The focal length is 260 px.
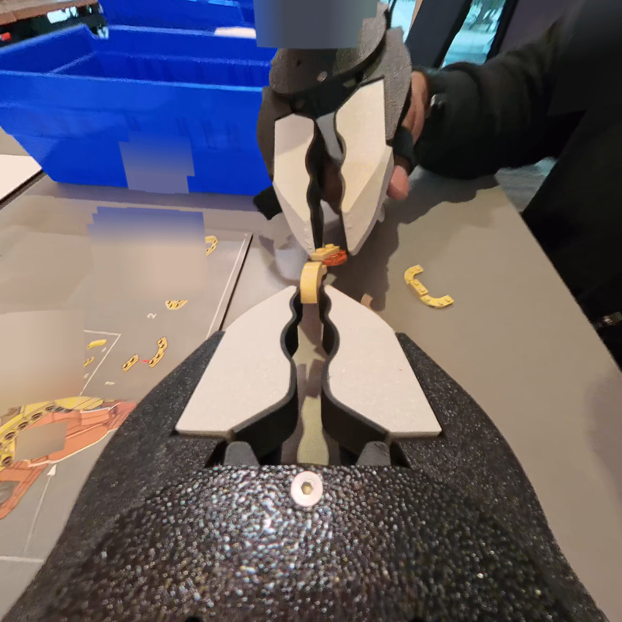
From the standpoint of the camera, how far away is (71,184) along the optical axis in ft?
1.008

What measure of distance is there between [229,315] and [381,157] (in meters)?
0.150

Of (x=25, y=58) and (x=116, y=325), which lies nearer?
(x=116, y=325)

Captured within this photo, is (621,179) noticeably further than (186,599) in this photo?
Yes

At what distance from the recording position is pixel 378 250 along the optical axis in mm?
262

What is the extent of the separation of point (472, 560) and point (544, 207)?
37.0 centimetres

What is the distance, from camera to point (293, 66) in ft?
0.526

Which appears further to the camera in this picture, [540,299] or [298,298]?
[540,299]

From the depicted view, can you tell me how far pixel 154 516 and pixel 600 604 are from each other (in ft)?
0.676

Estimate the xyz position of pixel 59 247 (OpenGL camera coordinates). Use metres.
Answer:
(-0.236, 0.059, -0.245)

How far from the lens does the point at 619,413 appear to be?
175 mm

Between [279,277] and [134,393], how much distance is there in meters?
0.136

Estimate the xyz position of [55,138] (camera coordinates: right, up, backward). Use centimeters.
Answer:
(-25.6, 17.2, -26.1)

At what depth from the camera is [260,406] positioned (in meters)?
0.068

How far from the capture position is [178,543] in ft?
0.139

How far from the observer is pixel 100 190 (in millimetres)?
302

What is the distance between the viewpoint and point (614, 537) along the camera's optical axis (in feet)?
0.447

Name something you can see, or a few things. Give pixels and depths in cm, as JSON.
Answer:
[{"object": "tan curved arch brick", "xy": [311, 282], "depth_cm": 12.0}, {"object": "printed instruction sheet", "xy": [134, 336], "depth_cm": 19.0}, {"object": "grey table", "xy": [488, 336], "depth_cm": 20.7}]
